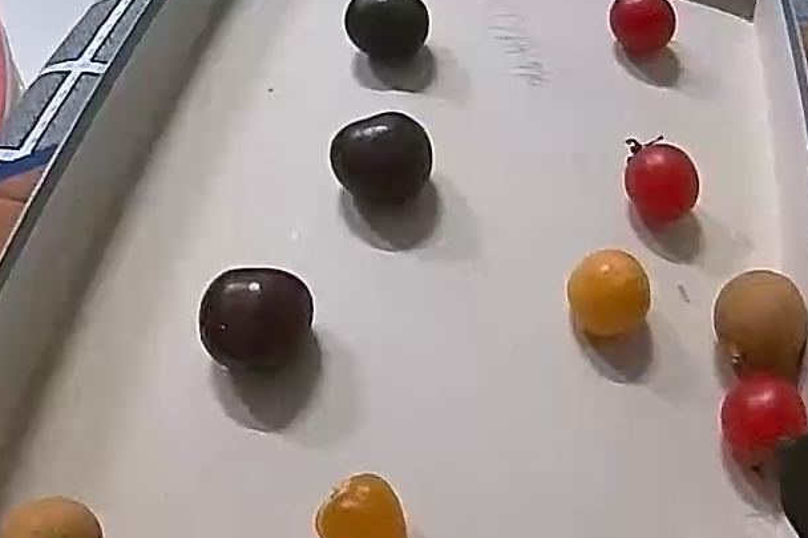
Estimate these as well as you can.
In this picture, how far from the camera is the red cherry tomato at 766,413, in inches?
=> Roughly 7.1 inches.
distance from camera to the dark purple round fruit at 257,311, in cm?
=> Close to 19.6 centimetres.
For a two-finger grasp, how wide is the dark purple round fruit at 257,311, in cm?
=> Probably around 2.8 centimetres.
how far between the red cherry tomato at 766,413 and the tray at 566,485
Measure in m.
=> Looks like 0.052 metres.
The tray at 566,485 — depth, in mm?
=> About 193 millimetres from the camera.
